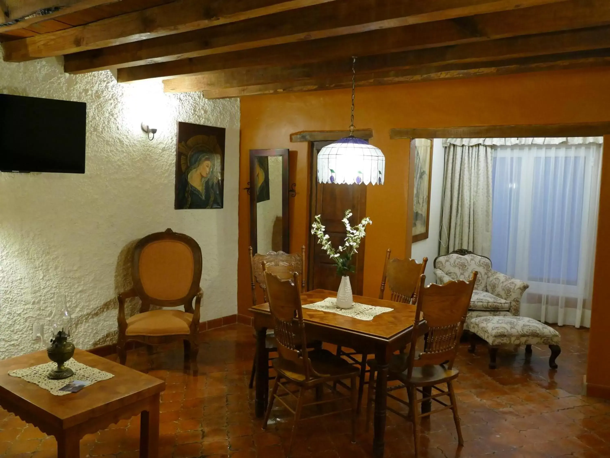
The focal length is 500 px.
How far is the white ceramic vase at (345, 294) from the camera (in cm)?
332.6
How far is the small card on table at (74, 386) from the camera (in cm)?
248.4
